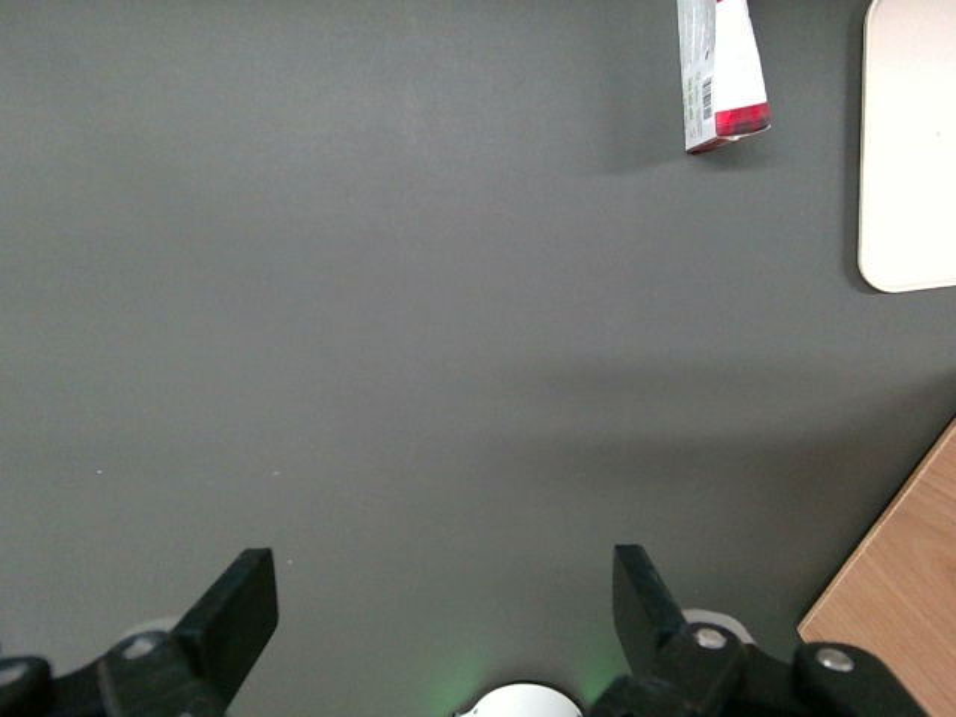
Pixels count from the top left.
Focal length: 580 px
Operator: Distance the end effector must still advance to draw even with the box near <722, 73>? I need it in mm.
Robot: ~296 mm
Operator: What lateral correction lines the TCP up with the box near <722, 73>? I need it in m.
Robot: 0.189 m right
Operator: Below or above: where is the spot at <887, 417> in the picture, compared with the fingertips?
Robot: above
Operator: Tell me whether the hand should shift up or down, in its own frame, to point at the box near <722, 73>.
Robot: up
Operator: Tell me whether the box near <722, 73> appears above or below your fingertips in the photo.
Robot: above
